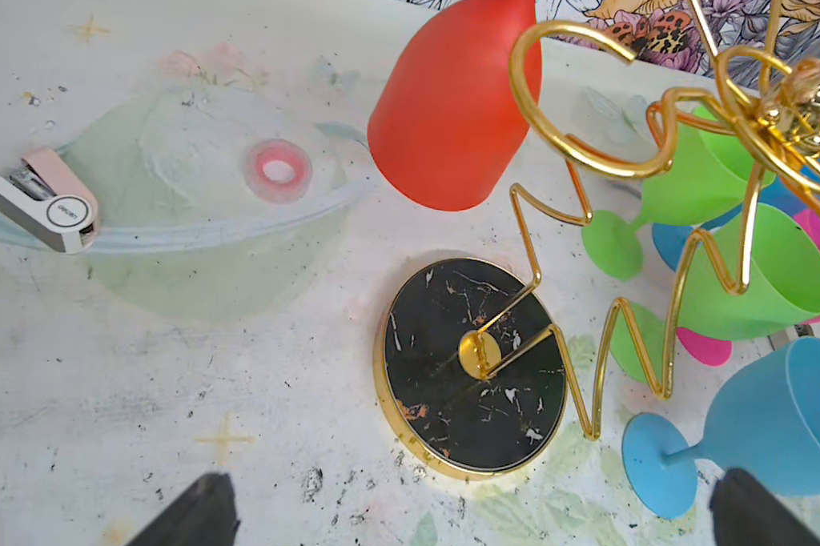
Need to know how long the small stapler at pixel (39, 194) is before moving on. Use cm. 6.2
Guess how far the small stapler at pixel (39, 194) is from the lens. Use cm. 33.5
